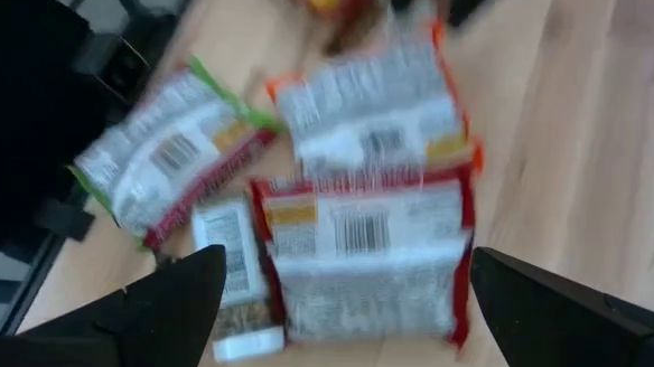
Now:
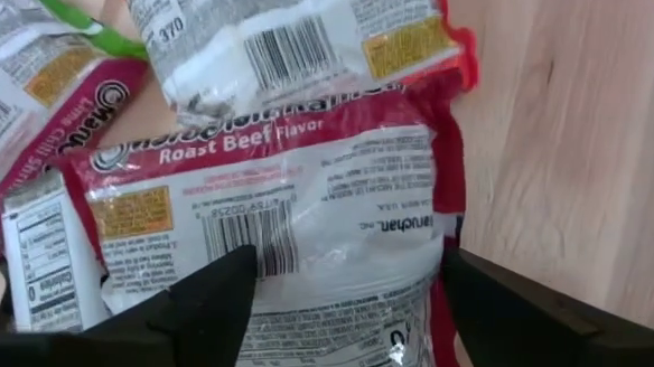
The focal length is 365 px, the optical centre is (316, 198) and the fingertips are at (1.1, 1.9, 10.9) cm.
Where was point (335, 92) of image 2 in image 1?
[406, 163]
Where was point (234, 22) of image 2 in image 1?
[351, 121]
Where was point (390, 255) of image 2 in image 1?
[438, 245]
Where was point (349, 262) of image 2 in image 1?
[417, 246]
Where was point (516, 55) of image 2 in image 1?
[505, 155]
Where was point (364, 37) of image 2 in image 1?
[423, 138]
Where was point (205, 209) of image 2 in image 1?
[337, 216]
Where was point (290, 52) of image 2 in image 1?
[385, 140]
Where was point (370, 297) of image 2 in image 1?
[427, 264]
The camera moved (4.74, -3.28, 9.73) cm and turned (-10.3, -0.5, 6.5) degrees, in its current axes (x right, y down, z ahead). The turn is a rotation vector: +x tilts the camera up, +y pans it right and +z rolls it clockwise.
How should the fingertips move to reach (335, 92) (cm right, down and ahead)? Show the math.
Match in image 1: (406, 163)
Lens distortion: small
Corrected for the turn = (406, 163) rotated by (10.3, 0.5, -6.5) degrees = (404, 84)
Shift in x = 404 - 335 = 69 px
Pixels from centre = 404 - 316 = 88 px
Depth = (focal length · move right - pixels from centre · move ahead) / shift = (365 · 4.74 - 88 · 9.73) / 69 = (1730.1 - 856.24) / 69 = 873.86 / 69 = 12.7 cm
Right of the camera = (x - centre x) · depth / focal length = (335 - 316) · 12.7 / 365 = 0.7 cm
Down from the camera = (y - centre y) · depth / focal length = (92 - 198) · 12.7 / 365 = -3.7 cm
From the fingertips = (right, down, depth) - fingertips = (0.7, -3.7, 12.7) - (1.1, 1.9, 10.9) = (-0.4, -5.6, 1.8) cm
Is that point where the fingertips would close? no
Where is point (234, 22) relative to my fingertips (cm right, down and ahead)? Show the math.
Match in image 1: (351, 121)
Lens distortion: small
Corrected for the turn = (351, 121) rotated by (10.3, 0.5, -6.5) degrees = (343, 45)
Shift in x = 343 - 234 = 109 px
Pixels from centre = 343 - 316 = 27 px
Depth = (focal length · move right - pixels from centre · move ahead) / shift = (365 · 4.74 - 27 · 9.73) / 109 = (1730.1 - 262.71) / 109 = 1467.39 / 109 = 13.5 cm
Right of the camera = (x - centre x) · depth / focal length = (234 - 316) · 13.5 / 365 = -3.0 cm
Down from the camera = (y - centre y) · depth / focal length = (22 - 198) · 13.5 / 365 = -6.5 cm
From the fingertips = (right, down, depth) - fingertips = (-3.0, -6.5, 13.5) - (1.1, 1.9, 10.9) = (-4.1, -8.4, 2.6) cm
Is that point where the fingertips would close? no
